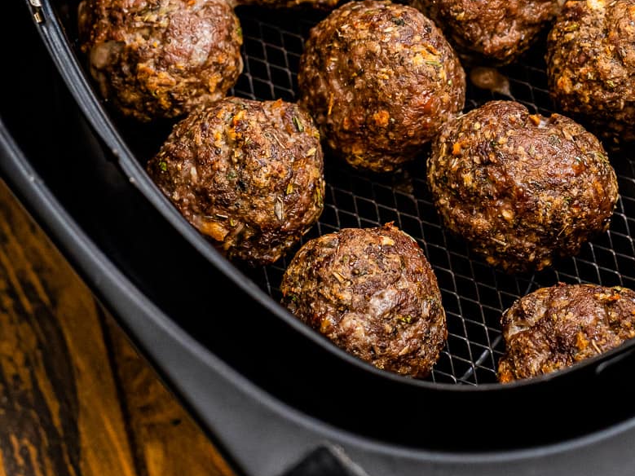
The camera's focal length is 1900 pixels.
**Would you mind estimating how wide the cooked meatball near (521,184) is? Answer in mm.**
Approx. 38 mm.

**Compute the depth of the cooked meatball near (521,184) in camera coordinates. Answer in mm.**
Approx. 464 mm.

